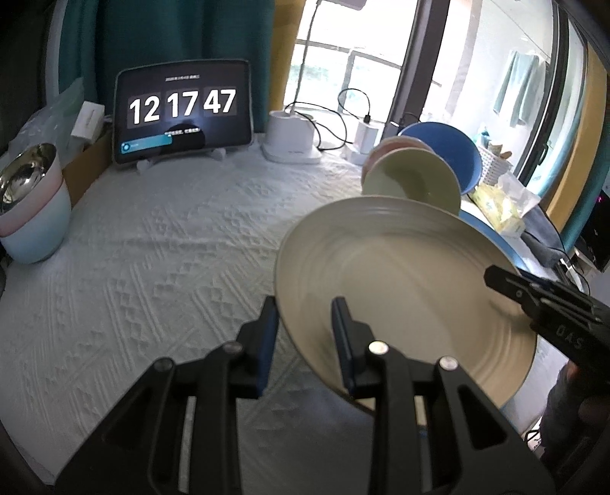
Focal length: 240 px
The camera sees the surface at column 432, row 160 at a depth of 22.0 centimeters.
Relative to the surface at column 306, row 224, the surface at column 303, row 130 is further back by 21.5 centimeters.
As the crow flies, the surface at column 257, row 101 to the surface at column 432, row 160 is 33.6 centimeters.
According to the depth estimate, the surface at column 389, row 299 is 15.4 centimeters from the camera.
